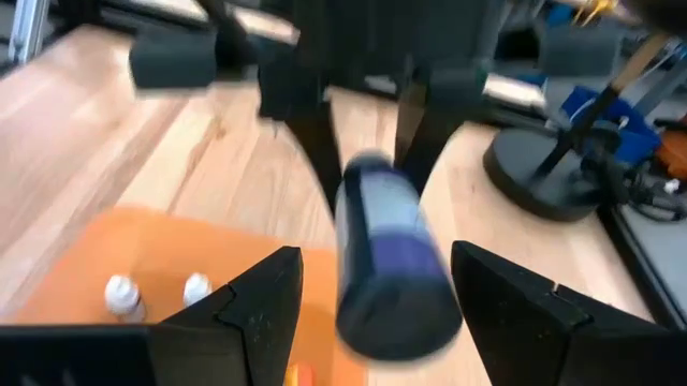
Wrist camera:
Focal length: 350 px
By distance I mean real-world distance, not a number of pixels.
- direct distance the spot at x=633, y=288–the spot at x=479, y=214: 18cm.
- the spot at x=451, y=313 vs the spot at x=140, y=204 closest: The spot at x=451, y=313.
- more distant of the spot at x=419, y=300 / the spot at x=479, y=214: The spot at x=479, y=214.
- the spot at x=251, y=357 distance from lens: 6cm.
